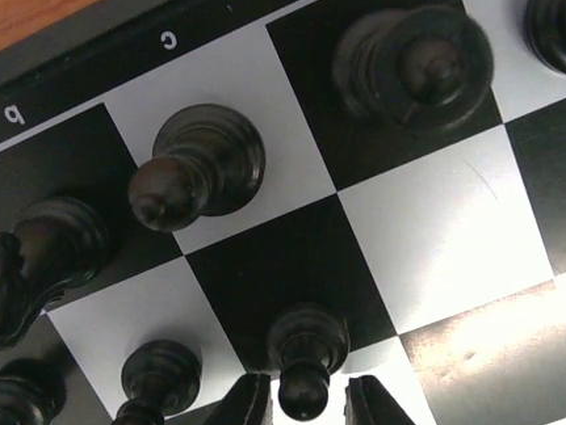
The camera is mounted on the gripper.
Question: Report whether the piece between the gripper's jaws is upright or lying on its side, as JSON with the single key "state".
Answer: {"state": "upright"}

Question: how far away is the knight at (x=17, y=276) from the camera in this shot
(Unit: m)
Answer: 0.077 m

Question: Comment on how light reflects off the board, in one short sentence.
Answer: There is a bright, glossy glare on the right side of the board.

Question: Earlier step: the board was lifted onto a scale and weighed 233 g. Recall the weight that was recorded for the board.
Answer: 233 g

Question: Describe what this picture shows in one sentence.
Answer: A close view from above of dark chess pieces on a black and white board, with a gripper's two dark jaws on either side of a pawn at the bottom.

